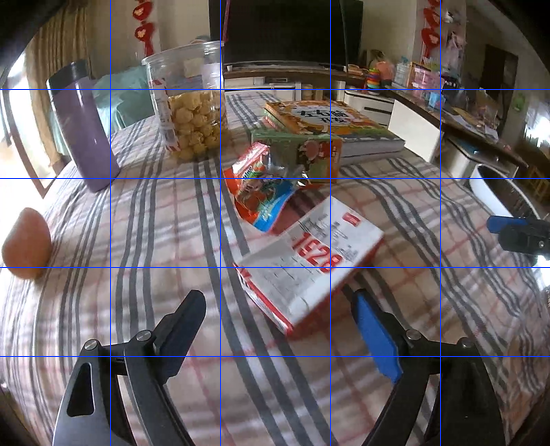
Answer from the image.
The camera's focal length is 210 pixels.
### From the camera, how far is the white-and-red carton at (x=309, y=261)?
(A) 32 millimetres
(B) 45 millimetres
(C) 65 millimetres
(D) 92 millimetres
D

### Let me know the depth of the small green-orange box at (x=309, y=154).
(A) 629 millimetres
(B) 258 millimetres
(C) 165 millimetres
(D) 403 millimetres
C

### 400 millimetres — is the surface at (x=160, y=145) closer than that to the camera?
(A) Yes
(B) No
A

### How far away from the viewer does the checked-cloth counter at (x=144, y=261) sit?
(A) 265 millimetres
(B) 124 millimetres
B

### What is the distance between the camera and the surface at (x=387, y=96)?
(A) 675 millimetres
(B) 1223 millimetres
B

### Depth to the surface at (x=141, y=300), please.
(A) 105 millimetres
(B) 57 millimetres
A

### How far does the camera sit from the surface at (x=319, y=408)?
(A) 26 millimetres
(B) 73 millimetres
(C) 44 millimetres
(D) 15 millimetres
B

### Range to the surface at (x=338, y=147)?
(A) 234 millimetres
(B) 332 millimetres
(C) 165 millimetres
C

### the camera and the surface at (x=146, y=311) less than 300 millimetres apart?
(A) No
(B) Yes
B

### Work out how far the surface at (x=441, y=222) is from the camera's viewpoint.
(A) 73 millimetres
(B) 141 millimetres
B

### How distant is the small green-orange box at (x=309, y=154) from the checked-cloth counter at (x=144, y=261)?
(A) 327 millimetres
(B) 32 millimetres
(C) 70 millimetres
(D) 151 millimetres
D

